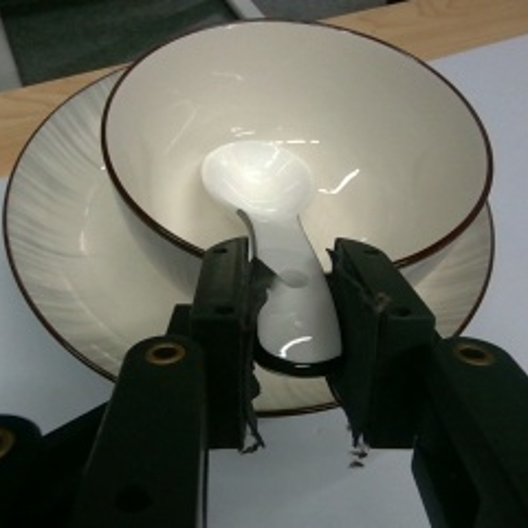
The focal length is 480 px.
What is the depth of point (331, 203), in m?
0.188
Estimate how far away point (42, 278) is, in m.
0.158
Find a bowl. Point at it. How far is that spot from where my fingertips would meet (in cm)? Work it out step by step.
Where the fingertips would meet: pixel (287, 296), depth ≈ 11.4 cm
Bowl: pixel (306, 86), depth ≈ 18.2 cm
Forward = object depth - fingertip depth = 18.2 - 11.4 = 6.8 cm
Right of the fingertips ≈ 1.3 cm
Down from the fingertips ≈ -7.5 cm
Distance = √(forward² + right² + down²) = √(6.8² + 1.3² + (-7.5)²) = 10.2 cm
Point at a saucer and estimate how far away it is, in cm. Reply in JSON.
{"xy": [104, 276], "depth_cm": 18.0}
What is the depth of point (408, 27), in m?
0.356
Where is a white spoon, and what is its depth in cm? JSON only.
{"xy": [254, 174], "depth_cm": 17.8}
